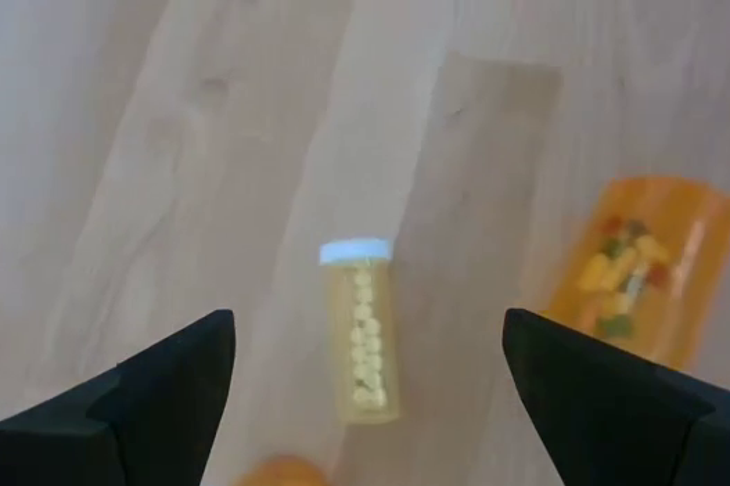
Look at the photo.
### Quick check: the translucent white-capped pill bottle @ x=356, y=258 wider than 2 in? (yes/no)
No

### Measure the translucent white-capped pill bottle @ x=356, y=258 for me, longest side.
2.7 in

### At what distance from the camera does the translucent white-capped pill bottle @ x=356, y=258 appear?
6.1 in

